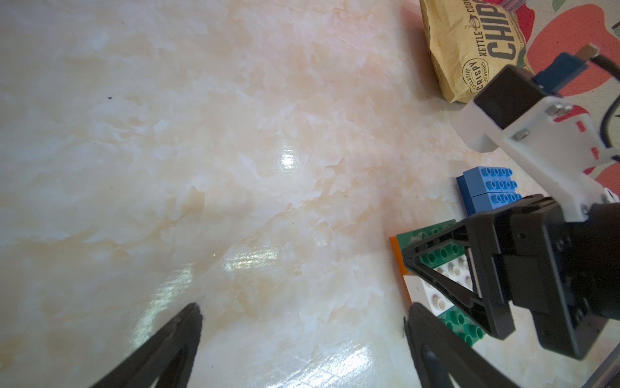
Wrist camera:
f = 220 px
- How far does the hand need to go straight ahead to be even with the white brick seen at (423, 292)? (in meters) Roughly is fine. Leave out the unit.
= 0.06
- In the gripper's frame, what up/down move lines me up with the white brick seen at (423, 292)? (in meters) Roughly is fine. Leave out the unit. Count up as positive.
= -0.06
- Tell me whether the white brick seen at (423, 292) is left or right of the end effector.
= right
